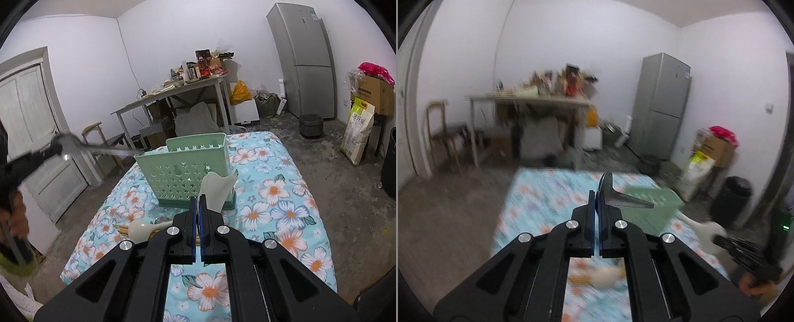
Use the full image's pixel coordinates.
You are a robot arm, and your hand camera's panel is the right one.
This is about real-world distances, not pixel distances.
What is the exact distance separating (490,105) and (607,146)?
1875 mm

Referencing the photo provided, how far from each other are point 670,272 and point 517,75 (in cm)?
271.2

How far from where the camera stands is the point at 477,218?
72.2cm

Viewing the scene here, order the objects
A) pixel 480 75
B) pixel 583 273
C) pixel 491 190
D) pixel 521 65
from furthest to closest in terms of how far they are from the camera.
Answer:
pixel 521 65 → pixel 480 75 → pixel 491 190 → pixel 583 273

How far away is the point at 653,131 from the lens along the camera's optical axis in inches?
82.99

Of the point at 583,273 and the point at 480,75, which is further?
the point at 480,75

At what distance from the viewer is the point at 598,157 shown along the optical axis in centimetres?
200.2

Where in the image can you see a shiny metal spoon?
(615, 195)

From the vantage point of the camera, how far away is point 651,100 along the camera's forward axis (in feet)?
6.369

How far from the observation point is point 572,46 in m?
1.927

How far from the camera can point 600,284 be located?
211mm

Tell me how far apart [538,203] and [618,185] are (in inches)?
11.14

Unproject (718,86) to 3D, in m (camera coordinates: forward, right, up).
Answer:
(1.389, 1.646, 0.964)

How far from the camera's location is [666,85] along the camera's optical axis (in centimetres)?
181.6

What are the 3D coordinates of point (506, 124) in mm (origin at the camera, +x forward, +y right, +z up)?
(1330, -915, 337)

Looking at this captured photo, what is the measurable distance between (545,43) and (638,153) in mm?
2330

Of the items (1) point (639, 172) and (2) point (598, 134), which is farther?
(2) point (598, 134)

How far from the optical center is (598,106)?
2406mm
